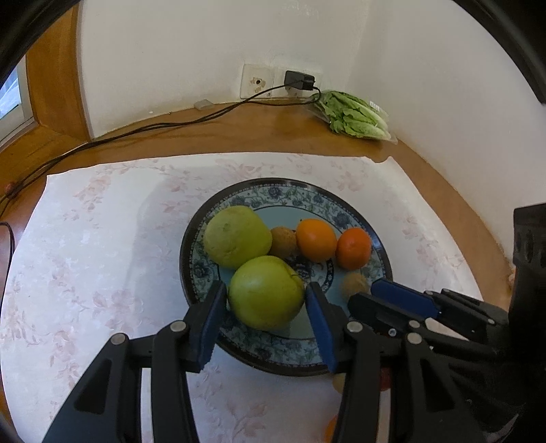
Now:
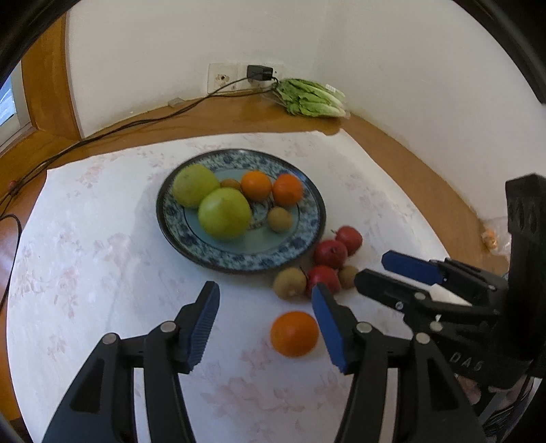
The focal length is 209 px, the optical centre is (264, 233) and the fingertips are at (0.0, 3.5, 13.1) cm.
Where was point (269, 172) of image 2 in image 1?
[325, 214]
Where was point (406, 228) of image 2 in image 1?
[455, 284]
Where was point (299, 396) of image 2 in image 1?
out of view
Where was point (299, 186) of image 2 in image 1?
[369, 245]
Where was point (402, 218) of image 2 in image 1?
[453, 272]
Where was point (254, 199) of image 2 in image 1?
[311, 259]
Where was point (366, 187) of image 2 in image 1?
[422, 236]
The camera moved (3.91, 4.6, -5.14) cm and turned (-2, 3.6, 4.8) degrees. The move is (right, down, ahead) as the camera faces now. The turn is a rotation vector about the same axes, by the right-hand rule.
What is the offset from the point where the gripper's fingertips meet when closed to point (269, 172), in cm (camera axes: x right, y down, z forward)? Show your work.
In image 1: (325, 214)
Lens distortion: small
Without the rotation = (325, 214) rotated by (2, -3.6, -4.8) degrees = (309, 203)
Parallax in x = 309 - 269 = 40 px
Pixels from centre = 309 - 264 = 45 px
Depth = (focal length × move right - pixels from centre × move ahead) / parallax = (209 × 3.91 - 45 × (-5.14)) / 40 = (817.19 - (-231.3)) / 40 = 1048.49 / 40 = 26.2 cm
Right of the camera ≈ 0.6 cm
Down from the camera ≈ -7.9 cm
From the fingertips = (right, down, depth) - fingertips = (0.6, -7.9, 26.2) - (0.0, 3.5, 13.1) = (0.6, -11.4, 13.1) cm
Between the fingers? no
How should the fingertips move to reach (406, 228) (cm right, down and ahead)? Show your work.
In image 1: (455, 284)
Lens distortion: too large to triangulate
Estimated depth ≈ 24.8 cm
Right of the camera ≈ 20.2 cm
Down from the camera ≈ -0.8 cm
From the fingertips = (right, down, depth) - fingertips = (20.2, -0.8, 24.8) - (0.0, 3.5, 13.1) = (20.2, -4.3, 11.7) cm
Between the fingers? no
